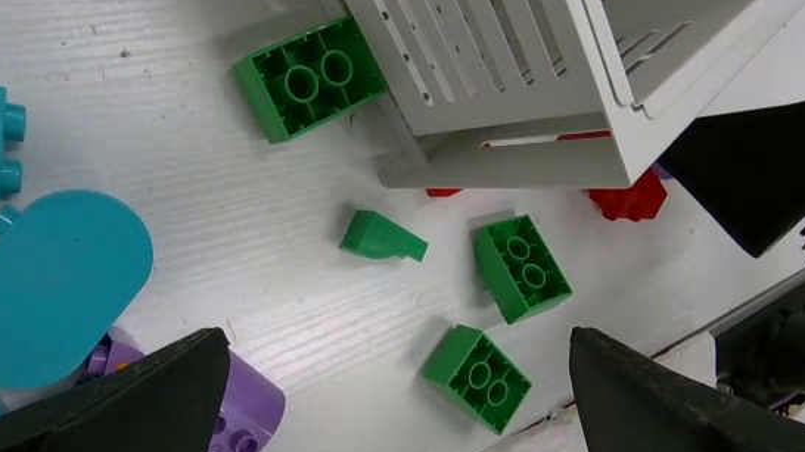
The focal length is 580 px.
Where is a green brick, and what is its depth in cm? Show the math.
Pixel: (316, 77)
Opposite edges: (250, 106), (369, 51)
Span in the image = sqrt((369 - 250)**2 + (106 - 51)**2) = 131 px
True span ~ 5.0 cm
Depth = focal length * true span / span in the image = 580 * 5.0 / 131 = 22.1 cm
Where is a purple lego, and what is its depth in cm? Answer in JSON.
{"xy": [254, 402], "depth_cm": 22.1}
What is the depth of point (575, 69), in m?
0.154
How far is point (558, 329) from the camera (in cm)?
33.3
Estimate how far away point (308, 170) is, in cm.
23.9
